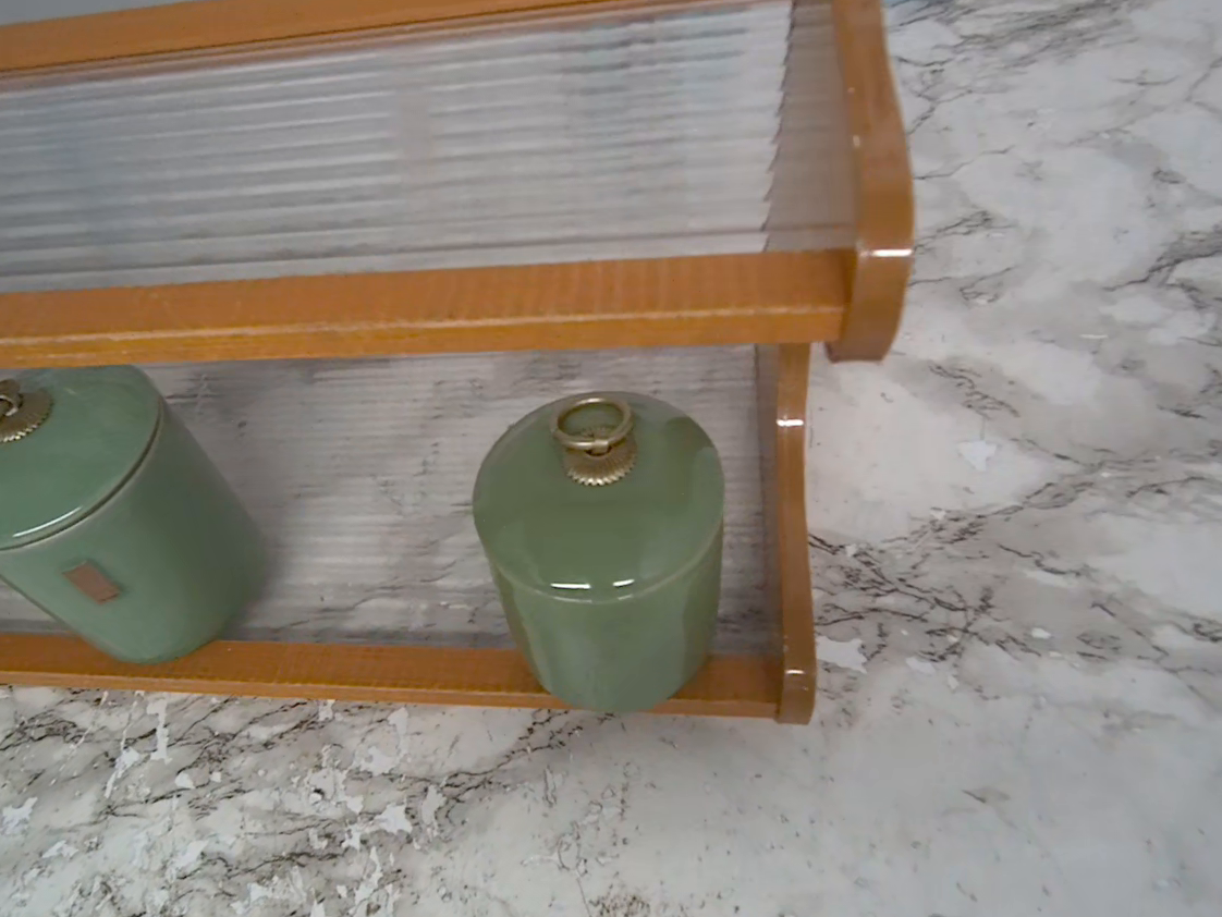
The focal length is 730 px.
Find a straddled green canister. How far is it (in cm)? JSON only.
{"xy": [602, 476], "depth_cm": 20.6}
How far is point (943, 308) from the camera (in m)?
0.348
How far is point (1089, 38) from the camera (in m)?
0.413
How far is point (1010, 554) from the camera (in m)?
0.292
